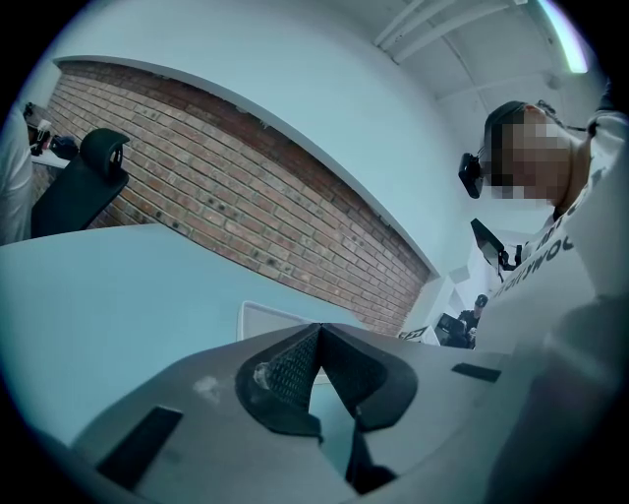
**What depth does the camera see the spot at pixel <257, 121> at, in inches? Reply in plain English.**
Measured from the camera, the spot at pixel <257, 121> is 22.9 inches away.

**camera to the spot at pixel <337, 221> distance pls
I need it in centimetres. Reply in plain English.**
From where the picture was taken, the spot at pixel <337, 221> is about 86.5 centimetres away.

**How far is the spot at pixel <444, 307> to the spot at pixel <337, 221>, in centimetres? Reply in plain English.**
The spot at pixel <444, 307> and the spot at pixel <337, 221> are 170.8 centimetres apart.

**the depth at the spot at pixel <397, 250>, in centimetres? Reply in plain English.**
Along the camera's viewing axis, the spot at pixel <397, 250> is 112.1 centimetres out.

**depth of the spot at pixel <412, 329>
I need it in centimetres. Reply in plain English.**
In this image, the depth of the spot at pixel <412, 329> is roughly 130.2 centimetres.

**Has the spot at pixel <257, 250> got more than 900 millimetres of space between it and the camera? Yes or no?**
no

